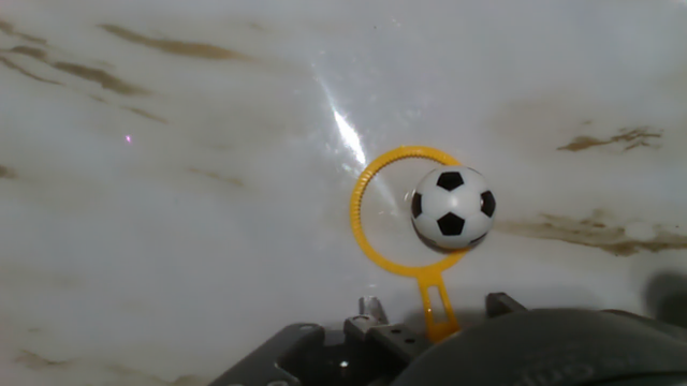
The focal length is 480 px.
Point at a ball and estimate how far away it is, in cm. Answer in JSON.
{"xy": [454, 203], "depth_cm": 19.2}
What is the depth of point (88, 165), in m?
0.235
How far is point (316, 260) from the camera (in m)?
0.225
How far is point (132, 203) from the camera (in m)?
0.232
